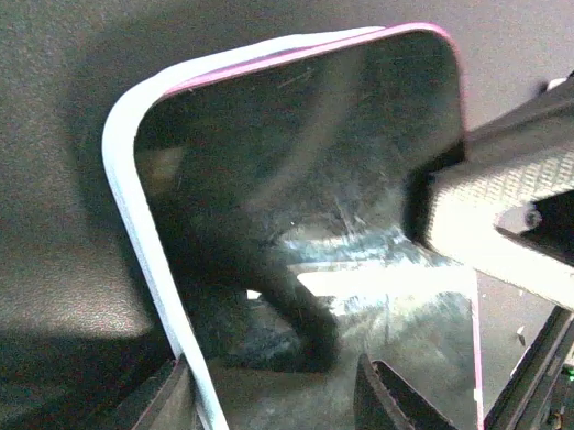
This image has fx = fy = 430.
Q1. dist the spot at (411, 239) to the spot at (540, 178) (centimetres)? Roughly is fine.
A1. 3 centimetres

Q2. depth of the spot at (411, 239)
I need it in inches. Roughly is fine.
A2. It's 4 inches away.

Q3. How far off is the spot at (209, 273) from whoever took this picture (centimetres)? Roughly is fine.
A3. The spot at (209, 273) sits about 9 centimetres away.

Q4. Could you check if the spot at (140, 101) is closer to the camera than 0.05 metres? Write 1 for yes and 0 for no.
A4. 0

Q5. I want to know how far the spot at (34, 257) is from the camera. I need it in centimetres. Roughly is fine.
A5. The depth is 7 centimetres.

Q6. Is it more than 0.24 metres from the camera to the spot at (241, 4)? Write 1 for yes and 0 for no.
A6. 0

